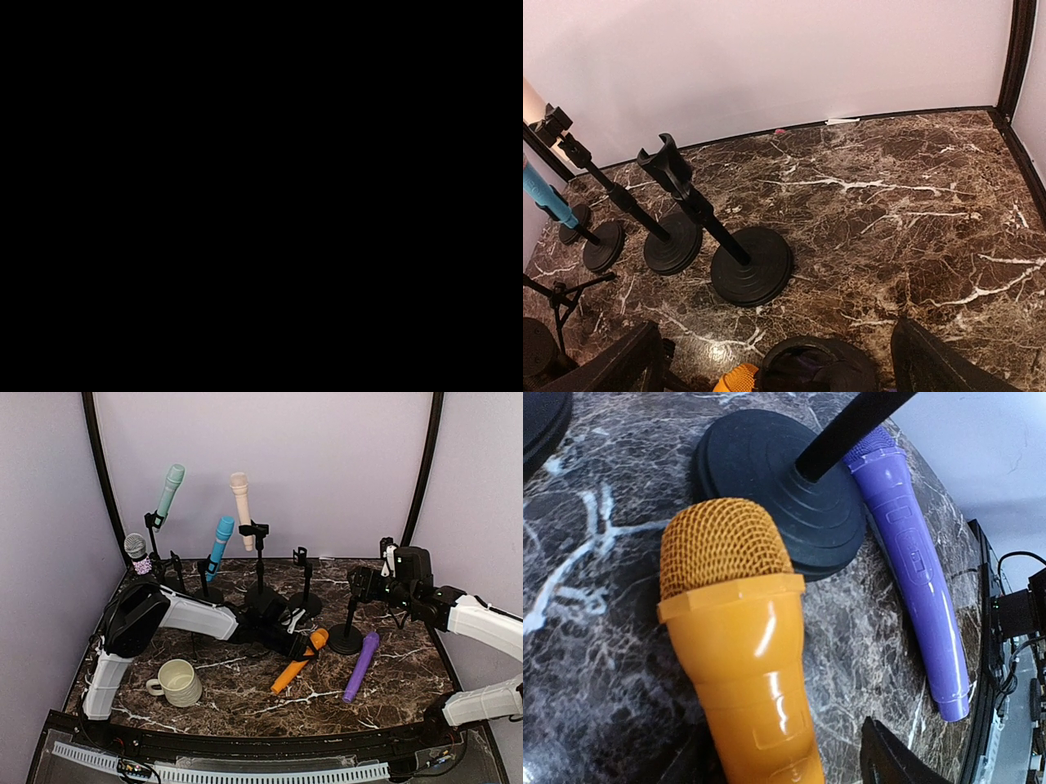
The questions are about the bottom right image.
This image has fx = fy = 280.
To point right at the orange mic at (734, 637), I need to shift 13 millimeters to the left and 47 millimeters up.
